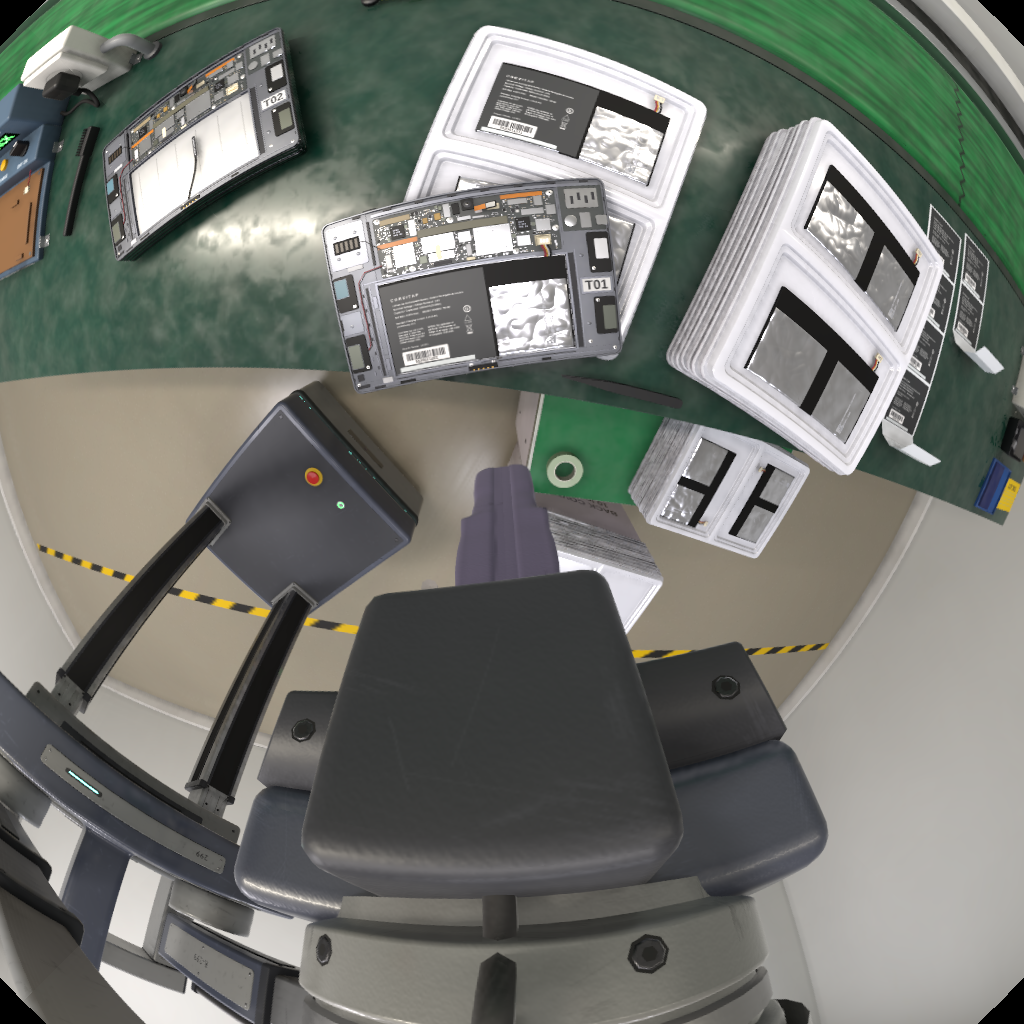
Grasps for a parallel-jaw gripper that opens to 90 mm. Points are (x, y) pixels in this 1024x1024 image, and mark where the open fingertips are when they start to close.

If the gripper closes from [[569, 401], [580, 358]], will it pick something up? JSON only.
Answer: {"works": false, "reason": "off_balance"}

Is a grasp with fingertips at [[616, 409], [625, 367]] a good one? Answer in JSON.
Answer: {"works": true}

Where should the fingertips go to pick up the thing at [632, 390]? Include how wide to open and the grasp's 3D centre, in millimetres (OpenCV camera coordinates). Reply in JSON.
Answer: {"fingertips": [[615, 404], [624, 371]], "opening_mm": 34, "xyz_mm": [101, -116, 370]}

